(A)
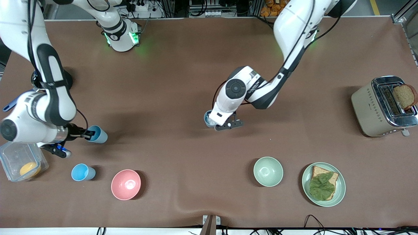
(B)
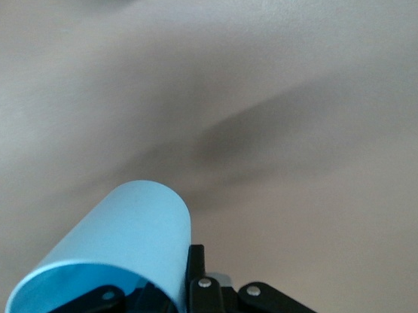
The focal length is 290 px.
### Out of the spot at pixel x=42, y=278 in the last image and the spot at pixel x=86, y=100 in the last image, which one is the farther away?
The spot at pixel x=86, y=100 in the last image

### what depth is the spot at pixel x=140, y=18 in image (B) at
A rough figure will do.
20 centimeters

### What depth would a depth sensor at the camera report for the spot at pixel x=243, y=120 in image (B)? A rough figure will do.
23 centimeters

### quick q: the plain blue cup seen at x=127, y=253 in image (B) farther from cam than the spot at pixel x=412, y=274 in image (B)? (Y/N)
N

